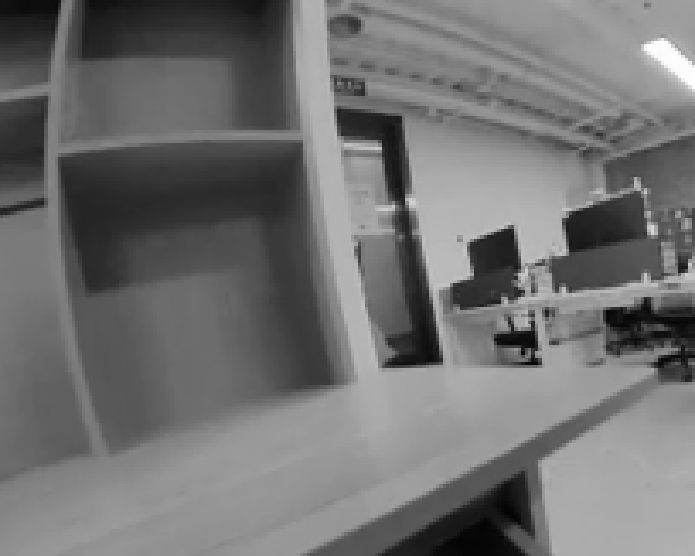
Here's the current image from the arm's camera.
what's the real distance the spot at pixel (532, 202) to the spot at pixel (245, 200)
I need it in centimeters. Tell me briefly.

My estimate is 422 cm.

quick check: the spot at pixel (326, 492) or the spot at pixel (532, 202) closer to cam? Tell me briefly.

It's the spot at pixel (326, 492).

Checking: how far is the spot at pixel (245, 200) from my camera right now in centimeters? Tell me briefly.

58 cm, roughly.

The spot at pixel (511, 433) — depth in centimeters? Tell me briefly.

15 cm from the camera.

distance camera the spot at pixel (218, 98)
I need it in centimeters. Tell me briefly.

It's roughly 59 cm from the lens.

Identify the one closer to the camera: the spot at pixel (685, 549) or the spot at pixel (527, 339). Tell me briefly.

The spot at pixel (685, 549).

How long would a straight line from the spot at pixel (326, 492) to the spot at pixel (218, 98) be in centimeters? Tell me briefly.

Best guess: 58 cm.

